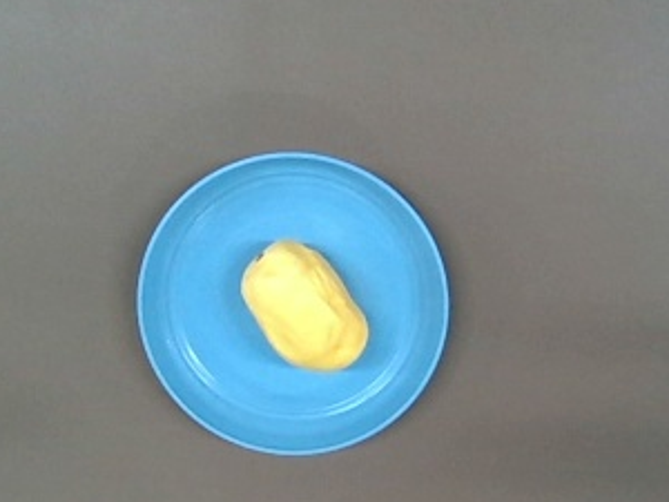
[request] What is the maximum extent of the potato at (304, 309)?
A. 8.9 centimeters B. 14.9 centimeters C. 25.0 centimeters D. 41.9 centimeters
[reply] A
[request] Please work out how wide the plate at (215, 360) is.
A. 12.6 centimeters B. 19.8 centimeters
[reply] B
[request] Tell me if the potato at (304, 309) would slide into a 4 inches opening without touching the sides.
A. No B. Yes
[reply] B
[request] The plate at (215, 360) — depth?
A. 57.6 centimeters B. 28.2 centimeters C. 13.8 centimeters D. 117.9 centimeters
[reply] A
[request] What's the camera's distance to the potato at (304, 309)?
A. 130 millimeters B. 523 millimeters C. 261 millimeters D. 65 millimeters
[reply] B
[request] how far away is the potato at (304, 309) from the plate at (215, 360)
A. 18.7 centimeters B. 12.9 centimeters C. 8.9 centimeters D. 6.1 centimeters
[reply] C
